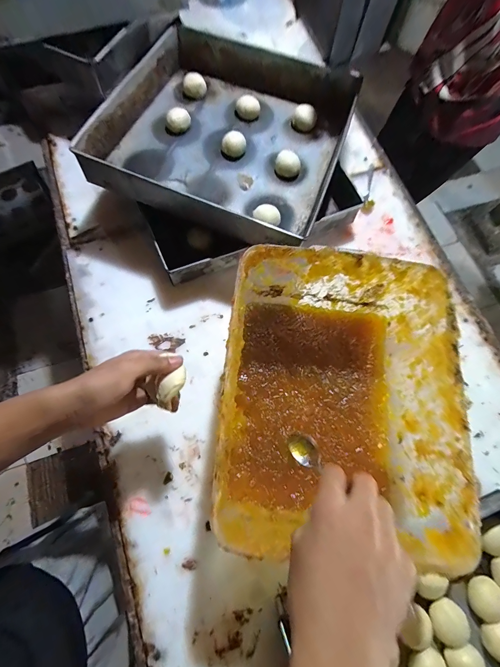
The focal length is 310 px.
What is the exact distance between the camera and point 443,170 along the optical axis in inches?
38.81

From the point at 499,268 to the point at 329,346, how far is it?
1.975 meters

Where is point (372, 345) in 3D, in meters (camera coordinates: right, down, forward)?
(0.216, 0.020, 0.553)

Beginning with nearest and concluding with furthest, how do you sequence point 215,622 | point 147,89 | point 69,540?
1. point 215,622
2. point 69,540
3. point 147,89

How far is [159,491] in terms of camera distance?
19.35 inches

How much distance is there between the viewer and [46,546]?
501 millimetres

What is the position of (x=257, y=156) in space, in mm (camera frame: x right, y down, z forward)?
(15, -355, 627)

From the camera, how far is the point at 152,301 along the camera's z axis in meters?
0.588

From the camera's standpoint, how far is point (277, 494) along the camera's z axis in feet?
1.575

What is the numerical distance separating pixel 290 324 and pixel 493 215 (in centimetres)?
177.6

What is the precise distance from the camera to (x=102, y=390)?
34.2 centimetres

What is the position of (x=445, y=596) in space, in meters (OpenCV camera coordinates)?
(0.286, 0.384, 0.457)

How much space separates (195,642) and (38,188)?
199.4cm

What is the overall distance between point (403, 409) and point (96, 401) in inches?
16.79

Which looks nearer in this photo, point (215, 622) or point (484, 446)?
point (215, 622)

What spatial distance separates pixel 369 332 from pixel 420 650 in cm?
45.4

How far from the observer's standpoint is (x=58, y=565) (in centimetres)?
46.8

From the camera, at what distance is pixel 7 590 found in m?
0.380

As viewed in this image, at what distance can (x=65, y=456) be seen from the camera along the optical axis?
53.07 inches

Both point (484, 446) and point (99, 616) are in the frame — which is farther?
point (484, 446)

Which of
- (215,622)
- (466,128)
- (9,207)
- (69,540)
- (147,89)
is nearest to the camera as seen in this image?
(215,622)

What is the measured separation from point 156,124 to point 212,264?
1.041 feet
